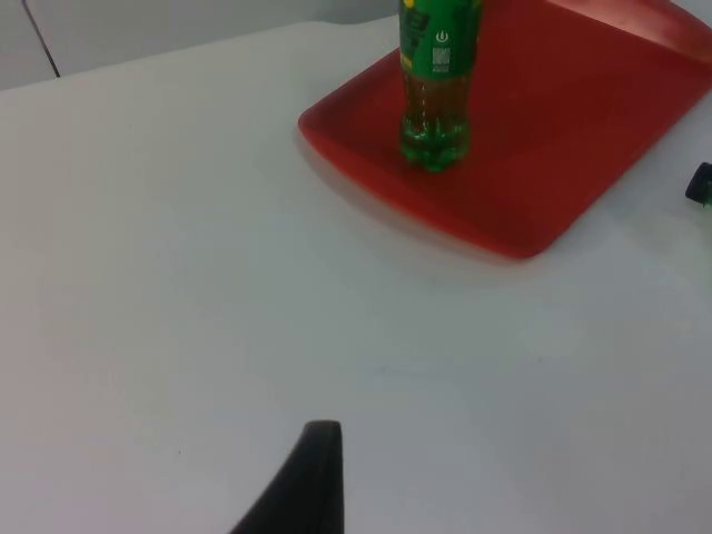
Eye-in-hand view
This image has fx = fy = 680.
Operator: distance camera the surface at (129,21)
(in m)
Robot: 0.679 m.
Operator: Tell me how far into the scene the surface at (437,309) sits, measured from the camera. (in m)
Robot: 0.490 m.
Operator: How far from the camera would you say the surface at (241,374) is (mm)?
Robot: 464 mm.
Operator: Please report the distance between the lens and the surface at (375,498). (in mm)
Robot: 405 mm.
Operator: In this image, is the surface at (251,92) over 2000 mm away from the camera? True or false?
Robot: False.
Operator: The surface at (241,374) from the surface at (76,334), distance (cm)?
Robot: 12.9 cm.
